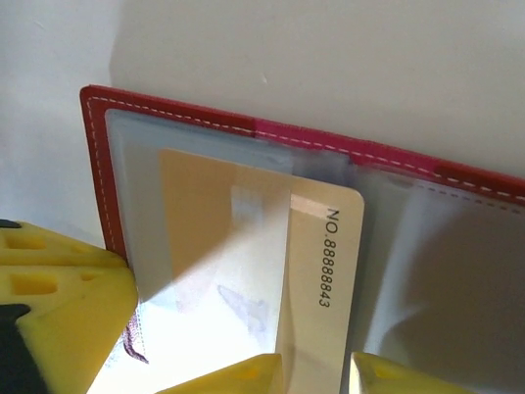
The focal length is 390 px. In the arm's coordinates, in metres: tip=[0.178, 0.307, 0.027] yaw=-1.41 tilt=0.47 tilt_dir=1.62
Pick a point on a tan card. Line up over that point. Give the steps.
Tan card: at (323, 266)
Where the gripper would land: (324, 362)
Gap right in the picture ≈ 0.000 m
Gap up in the picture ≈ 0.028 m
Picture right, in the arm's axes = (cos(yaw), sin(yaw)) = (cos(-1.41), sin(-1.41)) = (0.160, -0.987)
Picture up, in the arm's axes = (-sin(yaw), cos(yaw)) = (0.987, 0.160)
Move = gap right * picture right + gap up * picture up = 0.000 * (0.160, -0.987) + 0.028 * (0.987, 0.160) = (0.028, 0.004) m
Target = tip + move = (0.178, 0.307) + (0.028, 0.004) = (0.206, 0.311) m
Length of the move = sqrt(0.028^2 + 0.004^2) = 0.028 m
Lined up to begin with (within 0.02 m)? 0.028 >= 0.02, so no
